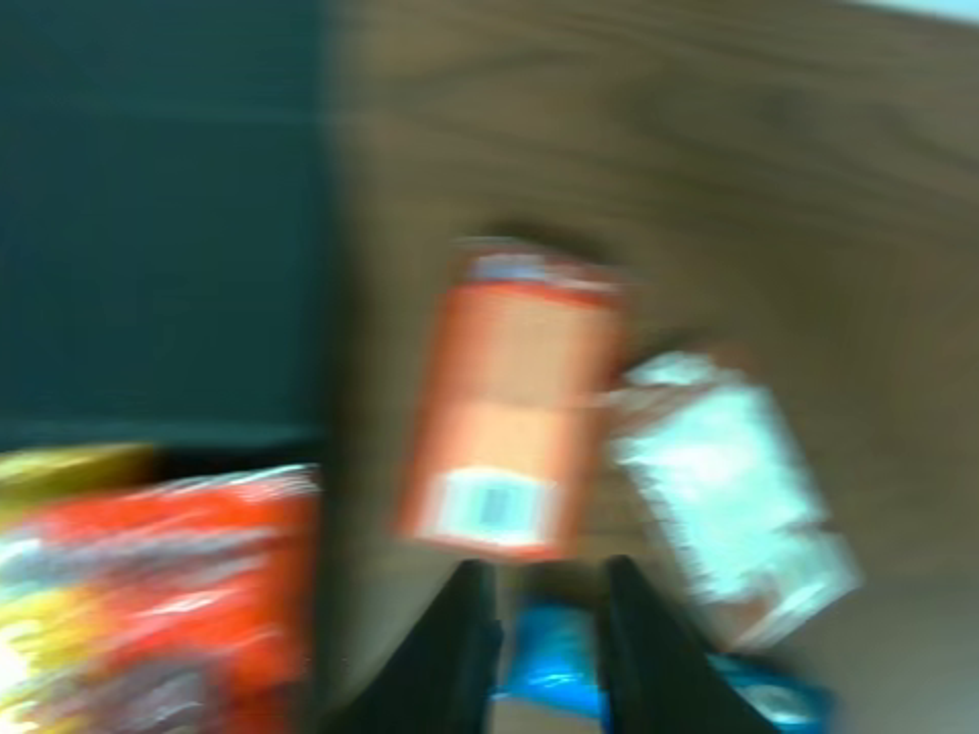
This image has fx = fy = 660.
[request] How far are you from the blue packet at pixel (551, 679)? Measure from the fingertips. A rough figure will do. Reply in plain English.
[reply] 249 millimetres in a straight line.
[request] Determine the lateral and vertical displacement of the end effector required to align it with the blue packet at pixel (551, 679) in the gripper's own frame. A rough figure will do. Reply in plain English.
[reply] It's 5 millimetres right and 197 millimetres down.
